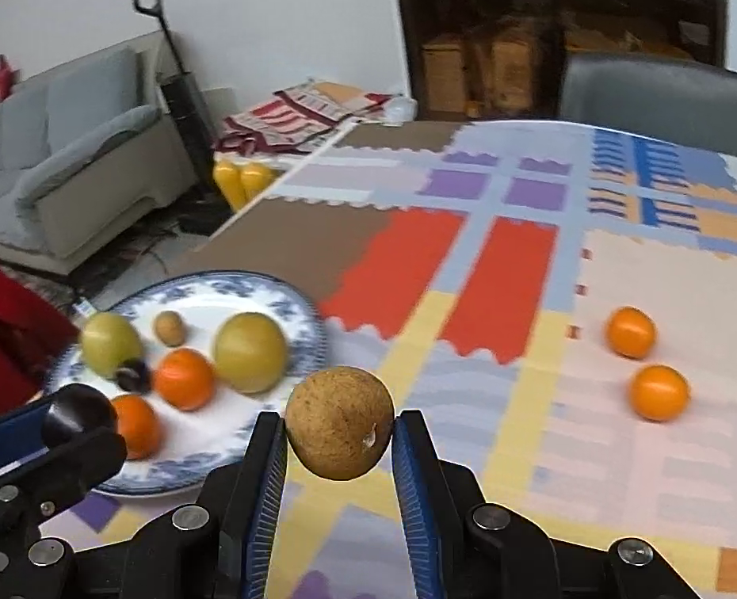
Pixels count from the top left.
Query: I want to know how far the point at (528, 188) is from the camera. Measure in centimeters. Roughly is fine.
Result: Somewhere near 48 centimeters.
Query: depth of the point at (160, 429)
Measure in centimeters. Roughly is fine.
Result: 27 centimeters.
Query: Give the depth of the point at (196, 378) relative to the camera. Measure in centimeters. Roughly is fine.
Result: Close to 29 centimeters.
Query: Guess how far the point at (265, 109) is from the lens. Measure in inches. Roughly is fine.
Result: I'd estimate 60 inches.
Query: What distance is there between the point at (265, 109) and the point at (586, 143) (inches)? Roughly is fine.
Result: Estimated: 48 inches.
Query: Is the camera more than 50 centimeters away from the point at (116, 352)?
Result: No
